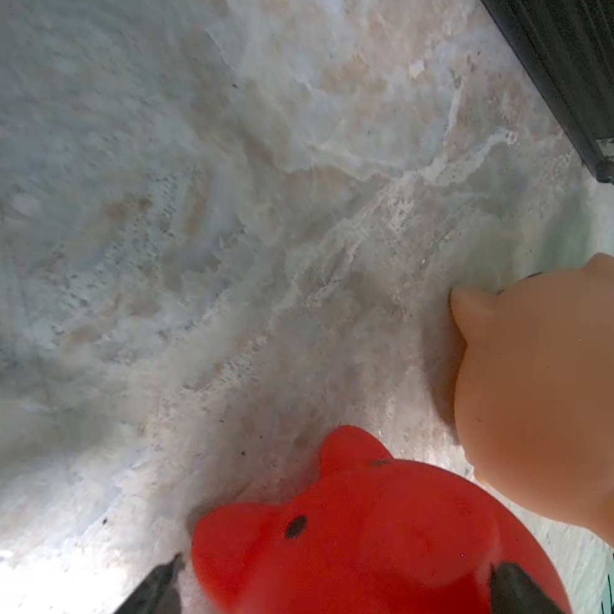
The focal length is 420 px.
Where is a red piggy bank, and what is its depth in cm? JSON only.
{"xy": [344, 578], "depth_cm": 9.6}
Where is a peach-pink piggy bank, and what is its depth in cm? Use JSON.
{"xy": [587, 383], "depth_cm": 16.6}
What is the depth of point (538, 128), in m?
0.26
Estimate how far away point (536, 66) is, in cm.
22.6
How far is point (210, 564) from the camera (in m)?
0.12
